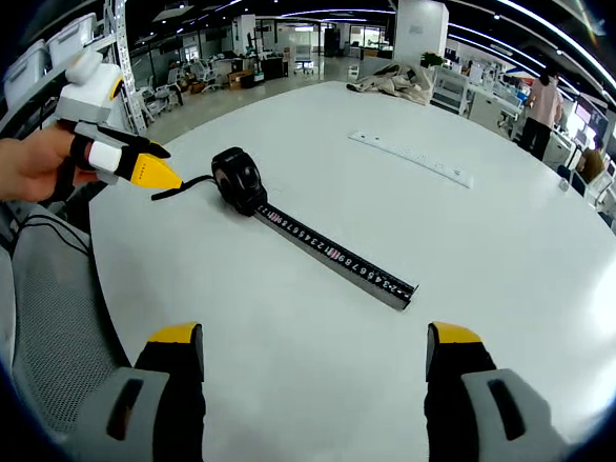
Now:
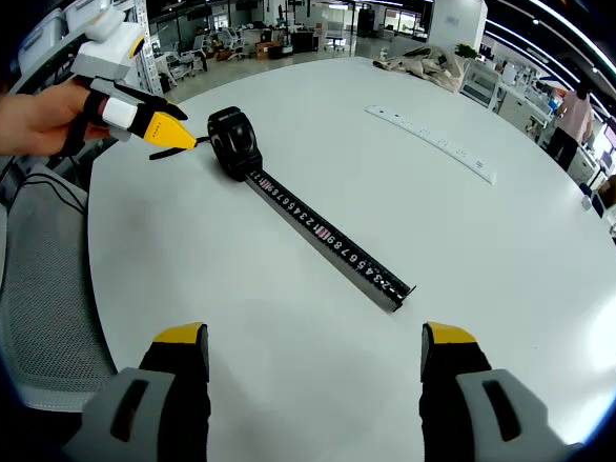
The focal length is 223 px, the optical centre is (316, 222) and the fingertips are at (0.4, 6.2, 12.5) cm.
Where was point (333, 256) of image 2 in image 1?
[346, 272]
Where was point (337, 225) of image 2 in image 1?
[344, 245]
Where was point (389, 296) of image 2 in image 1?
[398, 296]
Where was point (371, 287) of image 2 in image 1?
[381, 292]
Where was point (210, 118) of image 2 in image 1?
[215, 159]
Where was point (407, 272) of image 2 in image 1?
[408, 275]
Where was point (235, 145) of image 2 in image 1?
[244, 184]
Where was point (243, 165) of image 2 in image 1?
[252, 202]
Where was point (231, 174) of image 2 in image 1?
[241, 210]
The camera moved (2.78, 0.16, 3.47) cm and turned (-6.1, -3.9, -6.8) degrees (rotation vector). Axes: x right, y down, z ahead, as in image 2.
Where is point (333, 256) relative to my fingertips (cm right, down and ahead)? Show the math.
Same point in image 1: (346, 272)
Lens distortion: small
Corrected for the turn = (346, 272) rotated by (6.1, 3.9, 6.8) degrees = (356, 252)
Disparity in x = 356 - 333 = 23 px
Pixels from centre = 356 - 316 = 40 px
Depth = (focal length * move right - pixels from centre * move ahead) / disparity = (223 * 2.78 - 40 * 3.47) / 23 = (619.94 - 138.8) / 23 = 481.14 / 23 = 20.9 cm
Right of the camera = (x - centre x) * depth / focal length = (333 - 316) * 20.9 / 223 = 1.6 cm
Down from the camera = (y - centre y) * depth / focal length = (256 - 222) * 20.9 / 223 = 3.2 cm
From the fingertips = (right, down, depth) - fingertips = (1.6, 3.2, 20.9) - (0.4, 6.2, 12.5) = (1.2, -3.0, 8.4) cm
Between the fingers? no
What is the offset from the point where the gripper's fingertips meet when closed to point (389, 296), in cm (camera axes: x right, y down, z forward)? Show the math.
Same point in image 1: (398, 296)
Lens distortion: too large to triangulate
Estimated depth ~ 17.9 cm
Right of the camera ~ 6.4 cm
Down from the camera ~ 6.4 cm
From the fingertips = (right, down, depth) - fingertips = (6.4, 6.4, 17.9) - (0.4, 6.2, 12.5) = (6.0, 0.2, 5.4) cm
Between the fingers? no
